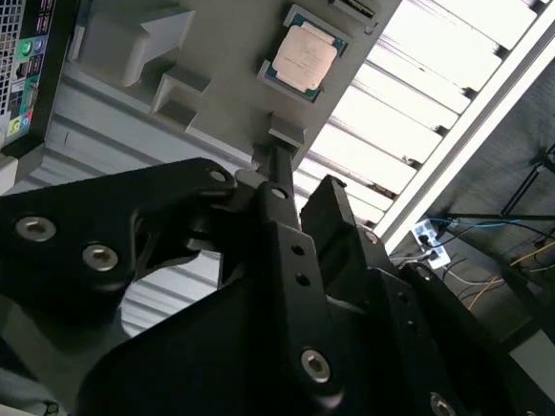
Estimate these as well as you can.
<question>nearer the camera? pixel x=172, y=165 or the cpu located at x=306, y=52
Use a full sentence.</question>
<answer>In the comparison between pixel x=172, y=165 and the cpu located at x=306, y=52, the closer to the camera is pixel x=172, y=165.</answer>
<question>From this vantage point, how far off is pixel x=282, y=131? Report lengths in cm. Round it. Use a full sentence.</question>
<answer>The camera is separated from pixel x=282, y=131 by 32 cm.</answer>
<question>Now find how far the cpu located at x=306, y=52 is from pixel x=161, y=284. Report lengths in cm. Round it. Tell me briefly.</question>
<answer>Straight-line distance, pixel x=161, y=284 to the cpu located at x=306, y=52: 31 cm.</answer>
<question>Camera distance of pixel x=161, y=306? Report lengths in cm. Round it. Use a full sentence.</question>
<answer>Measured from the camera, pixel x=161, y=306 is 47 cm away.</answer>
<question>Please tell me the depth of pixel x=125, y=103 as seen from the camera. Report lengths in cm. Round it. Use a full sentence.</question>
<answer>The distance between the lens and pixel x=125, y=103 is 34 cm.</answer>
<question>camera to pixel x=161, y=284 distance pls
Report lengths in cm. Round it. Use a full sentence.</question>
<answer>The estimated depth of pixel x=161, y=284 from the camera is 46 cm.</answer>
